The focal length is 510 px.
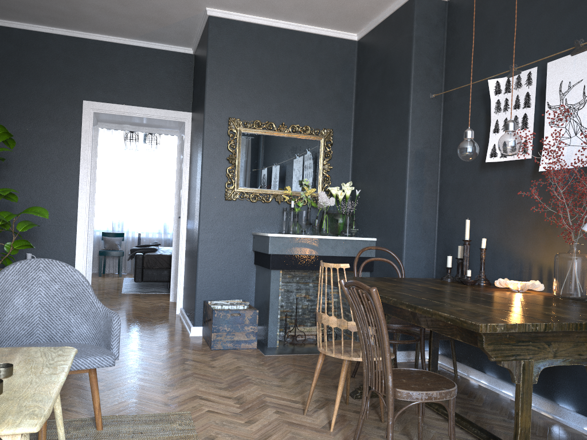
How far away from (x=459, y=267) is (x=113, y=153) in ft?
26.4

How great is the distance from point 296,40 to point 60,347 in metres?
3.92

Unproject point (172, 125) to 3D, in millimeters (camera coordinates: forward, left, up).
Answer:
(6257, 1485, 1268)

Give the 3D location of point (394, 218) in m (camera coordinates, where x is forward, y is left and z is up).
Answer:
(4.24, -0.84, 0.08)

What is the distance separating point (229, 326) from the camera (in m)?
4.17

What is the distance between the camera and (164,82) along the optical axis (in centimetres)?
566

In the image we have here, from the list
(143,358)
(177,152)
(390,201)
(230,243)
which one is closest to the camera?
(143,358)

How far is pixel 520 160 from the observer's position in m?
3.31

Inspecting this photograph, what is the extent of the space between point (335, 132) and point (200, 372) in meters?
2.71

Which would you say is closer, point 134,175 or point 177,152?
point 177,152

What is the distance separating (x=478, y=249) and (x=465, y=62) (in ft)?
4.75

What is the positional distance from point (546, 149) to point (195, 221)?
3.30 m

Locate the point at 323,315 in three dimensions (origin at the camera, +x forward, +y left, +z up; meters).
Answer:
(2.71, -0.16, -0.47)

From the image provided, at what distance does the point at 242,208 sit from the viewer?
4.79 meters

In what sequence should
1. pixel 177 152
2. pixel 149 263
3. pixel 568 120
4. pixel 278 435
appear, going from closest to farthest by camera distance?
pixel 278 435 < pixel 568 120 < pixel 177 152 < pixel 149 263

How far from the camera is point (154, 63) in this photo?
18.5ft

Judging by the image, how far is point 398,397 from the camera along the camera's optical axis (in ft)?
6.59

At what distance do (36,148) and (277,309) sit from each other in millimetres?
3104

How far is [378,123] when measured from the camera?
4603 mm

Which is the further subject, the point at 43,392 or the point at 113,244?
the point at 113,244

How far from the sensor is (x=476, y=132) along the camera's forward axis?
374cm

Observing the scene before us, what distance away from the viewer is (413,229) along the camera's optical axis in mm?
4099

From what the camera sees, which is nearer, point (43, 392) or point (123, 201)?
point (43, 392)
